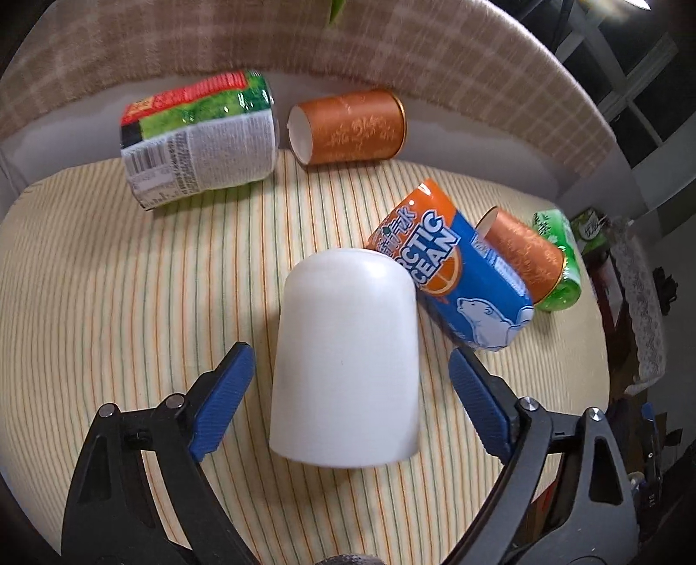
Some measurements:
In this image, the depth of the point at (535,413) is roughly 61 mm.
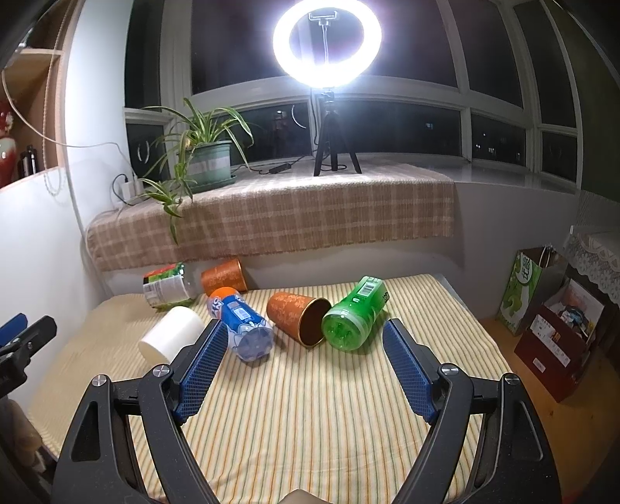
In this image, the depth of the point at (389,122) is roughly 1031 mm.
